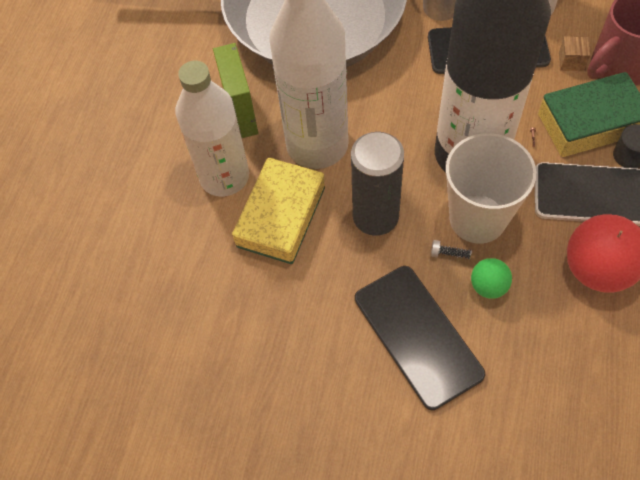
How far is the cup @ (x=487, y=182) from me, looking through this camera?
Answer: Maybe 86.3cm.
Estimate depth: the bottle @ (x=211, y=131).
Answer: Maybe 79.3cm.
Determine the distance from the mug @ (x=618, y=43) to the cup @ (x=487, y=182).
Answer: Close to 22.9cm.
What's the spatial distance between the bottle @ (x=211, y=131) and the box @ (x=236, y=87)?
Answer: Somewhere around 10.4cm.
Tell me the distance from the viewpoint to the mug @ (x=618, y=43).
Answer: About 89.0cm from the camera.
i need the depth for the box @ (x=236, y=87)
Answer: Around 87.5cm.
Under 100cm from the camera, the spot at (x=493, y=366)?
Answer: Yes.
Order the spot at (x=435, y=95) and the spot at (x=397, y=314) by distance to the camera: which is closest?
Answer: That would be the spot at (x=397, y=314).
